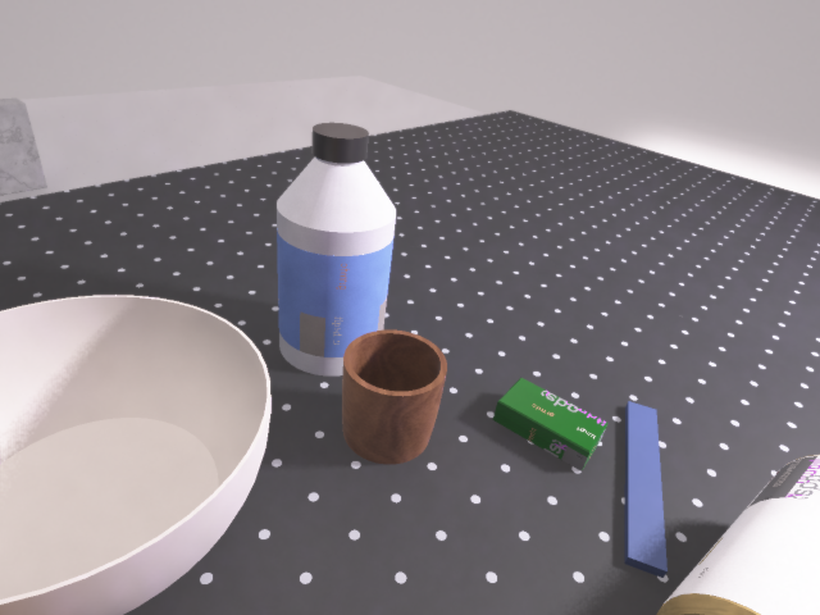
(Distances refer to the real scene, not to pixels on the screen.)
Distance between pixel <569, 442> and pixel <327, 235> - 17.2 cm
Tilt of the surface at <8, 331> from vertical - 5 degrees
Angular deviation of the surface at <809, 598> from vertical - 84 degrees
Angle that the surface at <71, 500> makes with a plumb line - 90 degrees
